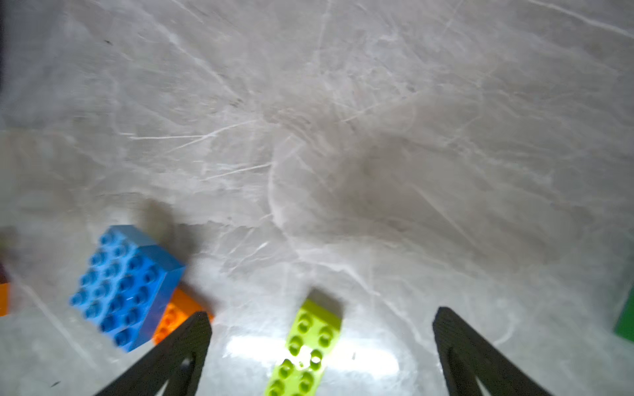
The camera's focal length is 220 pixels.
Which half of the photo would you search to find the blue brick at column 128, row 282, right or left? left
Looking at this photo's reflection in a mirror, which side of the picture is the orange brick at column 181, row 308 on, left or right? right
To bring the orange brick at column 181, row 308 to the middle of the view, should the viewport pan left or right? left
